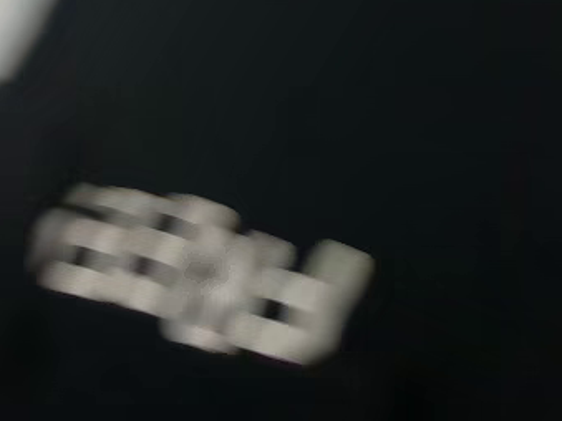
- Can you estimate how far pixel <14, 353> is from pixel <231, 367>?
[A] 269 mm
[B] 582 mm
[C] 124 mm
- C
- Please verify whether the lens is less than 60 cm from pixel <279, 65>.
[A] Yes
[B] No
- A
